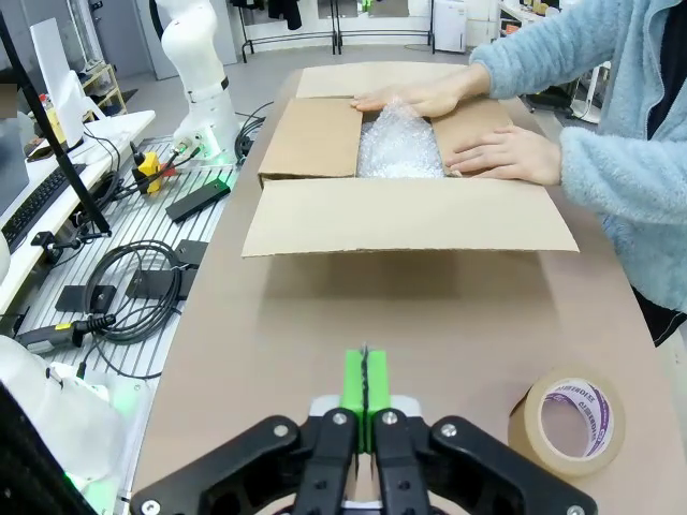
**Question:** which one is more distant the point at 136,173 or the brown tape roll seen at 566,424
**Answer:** The point at 136,173 sits farther back.

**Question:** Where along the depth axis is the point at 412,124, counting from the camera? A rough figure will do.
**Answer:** Estimated at 49 cm.

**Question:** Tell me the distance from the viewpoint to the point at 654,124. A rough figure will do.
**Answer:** The depth is 36 cm.

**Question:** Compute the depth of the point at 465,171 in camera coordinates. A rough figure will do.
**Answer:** Looks like 42 cm.

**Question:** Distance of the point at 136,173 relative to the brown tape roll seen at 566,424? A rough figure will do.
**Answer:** roughly 102 cm

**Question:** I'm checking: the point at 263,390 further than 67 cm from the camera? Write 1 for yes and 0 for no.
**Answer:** 0

